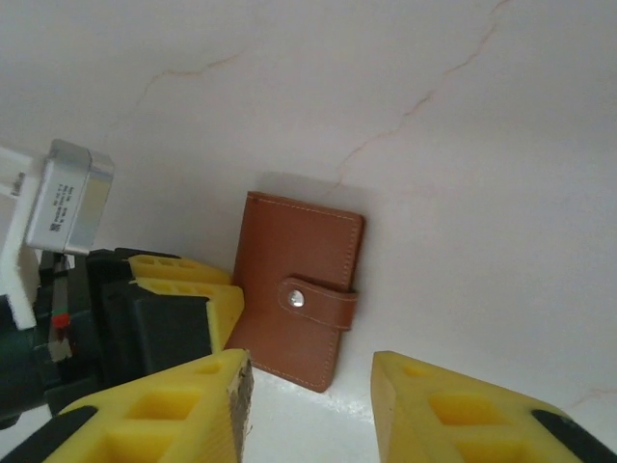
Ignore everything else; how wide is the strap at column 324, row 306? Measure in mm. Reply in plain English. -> The span of the strap at column 324, row 306 from edge to edge is 19 mm.
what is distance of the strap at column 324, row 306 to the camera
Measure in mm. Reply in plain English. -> The camera is separated from the strap at column 324, row 306 by 207 mm.
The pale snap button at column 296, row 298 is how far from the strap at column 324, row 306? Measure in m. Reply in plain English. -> The strap at column 324, row 306 and the pale snap button at column 296, row 298 are 0.017 m apart.
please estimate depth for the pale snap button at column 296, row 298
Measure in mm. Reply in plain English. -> Looking through the camera, the pale snap button at column 296, row 298 is about 214 mm away.
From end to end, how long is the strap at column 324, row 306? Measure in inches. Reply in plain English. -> End to end, the strap at column 324, row 306 spans about 1.7 in.
